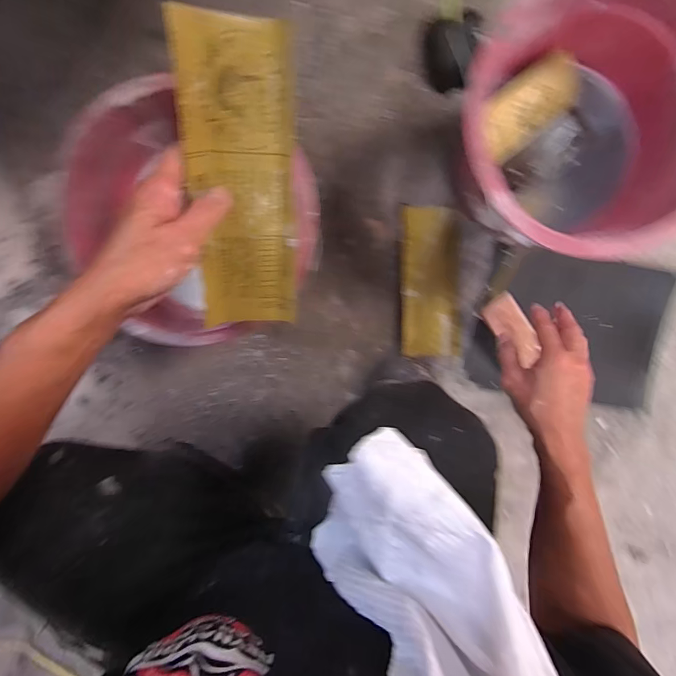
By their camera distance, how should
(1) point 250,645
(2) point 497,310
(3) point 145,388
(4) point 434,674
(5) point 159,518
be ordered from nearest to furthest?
1. (4) point 434,674
2. (1) point 250,645
3. (5) point 159,518
4. (2) point 497,310
5. (3) point 145,388

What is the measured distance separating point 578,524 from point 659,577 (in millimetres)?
530

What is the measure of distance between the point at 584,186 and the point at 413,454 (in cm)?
47.8

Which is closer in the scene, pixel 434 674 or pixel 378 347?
pixel 434 674

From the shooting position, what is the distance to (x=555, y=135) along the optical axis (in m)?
0.529

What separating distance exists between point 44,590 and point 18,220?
58.4 centimetres

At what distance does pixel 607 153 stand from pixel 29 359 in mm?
657

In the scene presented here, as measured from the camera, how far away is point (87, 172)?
1.458 ft

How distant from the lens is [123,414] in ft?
2.316

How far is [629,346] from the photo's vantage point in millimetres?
657

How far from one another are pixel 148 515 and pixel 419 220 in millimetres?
517

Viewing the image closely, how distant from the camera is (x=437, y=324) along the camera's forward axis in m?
0.649

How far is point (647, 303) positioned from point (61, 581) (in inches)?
31.93

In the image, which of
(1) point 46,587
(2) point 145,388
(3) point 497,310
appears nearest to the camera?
(1) point 46,587

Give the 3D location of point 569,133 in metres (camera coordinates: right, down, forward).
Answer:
(0.299, -0.264, 0.528)

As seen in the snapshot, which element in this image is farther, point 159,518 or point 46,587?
point 159,518

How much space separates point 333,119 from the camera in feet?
2.025

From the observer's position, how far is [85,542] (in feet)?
1.078

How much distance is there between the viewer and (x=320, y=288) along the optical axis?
0.653 metres

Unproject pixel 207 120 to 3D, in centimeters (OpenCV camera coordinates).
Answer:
(-9.2, -15.3, 28.8)

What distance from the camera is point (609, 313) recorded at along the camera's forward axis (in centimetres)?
65.2

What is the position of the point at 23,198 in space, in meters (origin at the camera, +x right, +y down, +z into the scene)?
(-0.497, -0.220, 0.647)
